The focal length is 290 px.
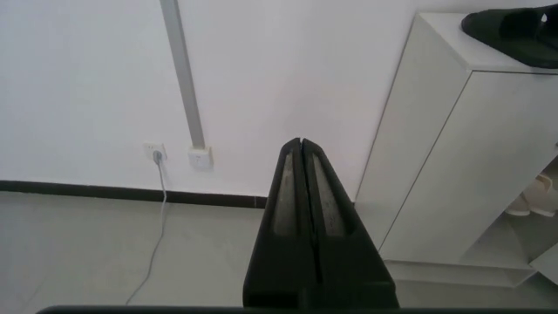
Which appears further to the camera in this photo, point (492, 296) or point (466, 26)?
point (492, 296)

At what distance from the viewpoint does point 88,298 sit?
93.6 cm

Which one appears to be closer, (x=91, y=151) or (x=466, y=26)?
(x=466, y=26)

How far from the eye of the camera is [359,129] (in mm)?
939

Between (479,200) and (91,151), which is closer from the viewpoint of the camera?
(479,200)

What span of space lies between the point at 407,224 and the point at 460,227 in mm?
161

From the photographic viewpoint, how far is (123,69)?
0.82 meters

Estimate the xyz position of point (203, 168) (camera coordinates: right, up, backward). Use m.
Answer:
(-0.276, -0.030, -1.063)

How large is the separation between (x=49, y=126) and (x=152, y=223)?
19.57 inches

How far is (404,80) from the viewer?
2.433ft

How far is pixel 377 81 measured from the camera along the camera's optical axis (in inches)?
32.52

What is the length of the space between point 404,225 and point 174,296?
0.79 meters

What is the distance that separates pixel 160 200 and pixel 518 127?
119.1 cm

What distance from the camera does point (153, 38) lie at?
76.4 centimetres

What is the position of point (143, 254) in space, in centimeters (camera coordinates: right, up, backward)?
(-50.1, -35.1, -105.5)

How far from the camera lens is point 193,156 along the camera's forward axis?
3.266ft

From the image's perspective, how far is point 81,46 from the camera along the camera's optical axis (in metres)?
0.79
